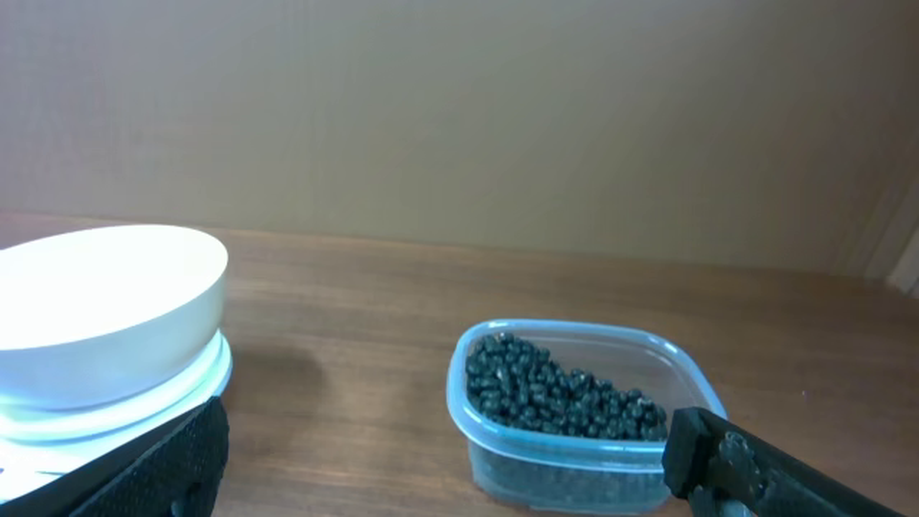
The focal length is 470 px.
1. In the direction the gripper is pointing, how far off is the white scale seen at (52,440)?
Approximately 13.2 centimetres.
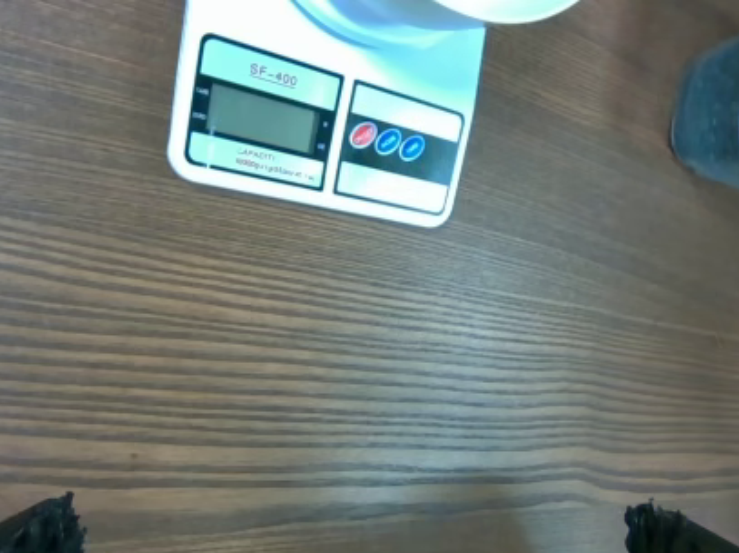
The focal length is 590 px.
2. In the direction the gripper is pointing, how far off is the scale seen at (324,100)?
Approximately 22.6 centimetres.
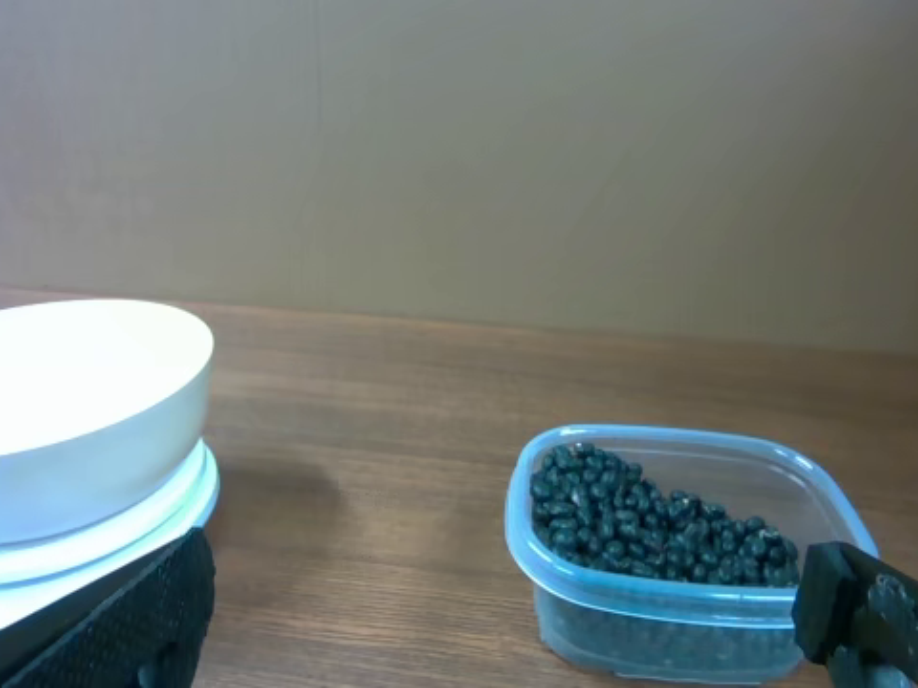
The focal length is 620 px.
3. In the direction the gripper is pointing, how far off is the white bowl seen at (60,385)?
Approximately 25.4 centimetres.
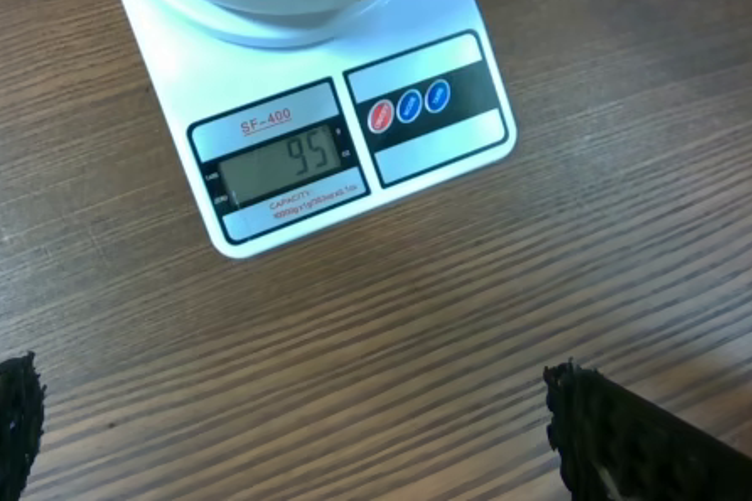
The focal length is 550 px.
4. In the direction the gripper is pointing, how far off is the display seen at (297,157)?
Approximately 15.3 centimetres.
